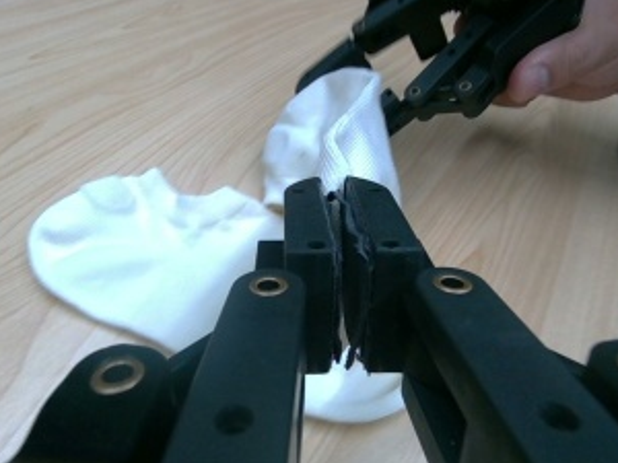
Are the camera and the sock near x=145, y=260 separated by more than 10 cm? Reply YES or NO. YES
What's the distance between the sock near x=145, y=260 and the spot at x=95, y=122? 10.8 cm
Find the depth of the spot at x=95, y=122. 25.2 cm
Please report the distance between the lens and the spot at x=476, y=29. 20.1 cm
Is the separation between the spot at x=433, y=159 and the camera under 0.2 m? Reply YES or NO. NO
